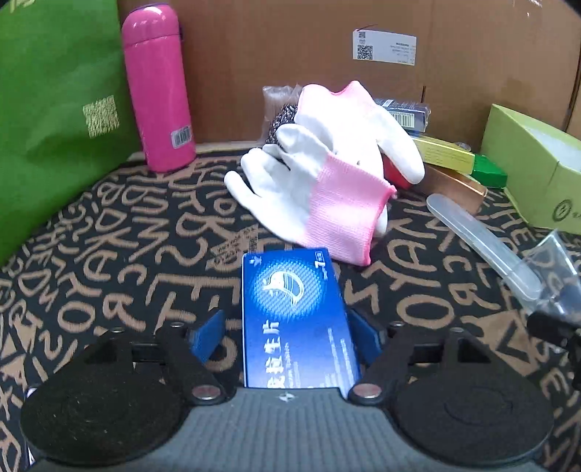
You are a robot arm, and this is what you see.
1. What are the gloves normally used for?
Protecting the hands
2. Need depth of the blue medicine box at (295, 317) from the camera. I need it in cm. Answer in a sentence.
Measured from the camera, the blue medicine box at (295, 317) is 13.5 cm away.
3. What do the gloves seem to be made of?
Soft fabric
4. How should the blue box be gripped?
Gently by its sides, without crushing it
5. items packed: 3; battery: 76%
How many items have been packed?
3 items
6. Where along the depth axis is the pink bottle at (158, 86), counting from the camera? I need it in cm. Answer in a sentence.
The estimated depth of the pink bottle at (158, 86) from the camera is 23.2 cm.
